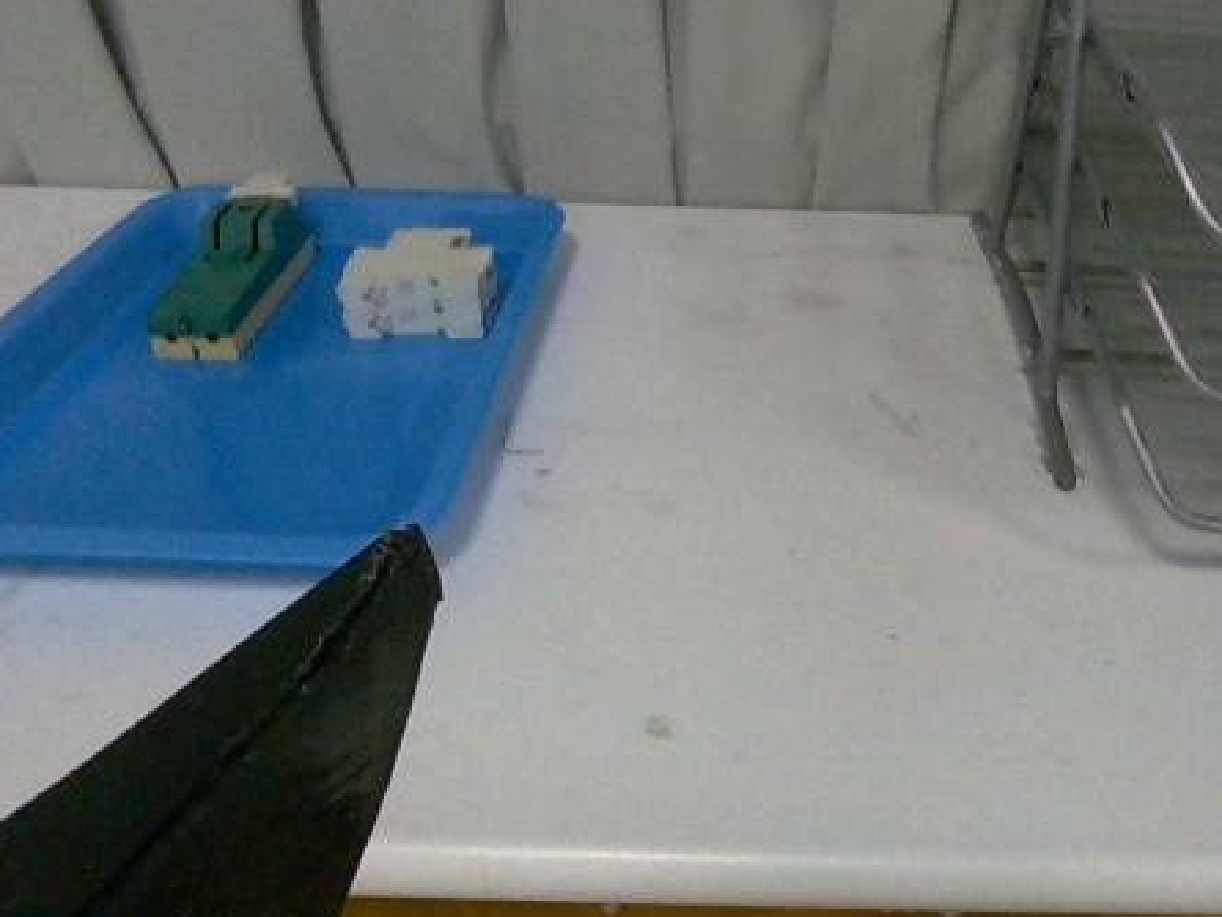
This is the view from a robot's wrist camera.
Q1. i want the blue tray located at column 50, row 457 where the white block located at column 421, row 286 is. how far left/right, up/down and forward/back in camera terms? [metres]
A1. 0.149 metres right, 0.082 metres up, 0.084 metres forward

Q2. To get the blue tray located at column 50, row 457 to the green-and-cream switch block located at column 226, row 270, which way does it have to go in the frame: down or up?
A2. up

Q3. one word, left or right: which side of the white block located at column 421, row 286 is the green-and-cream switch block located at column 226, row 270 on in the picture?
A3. left

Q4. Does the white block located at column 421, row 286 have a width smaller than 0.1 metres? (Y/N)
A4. Y

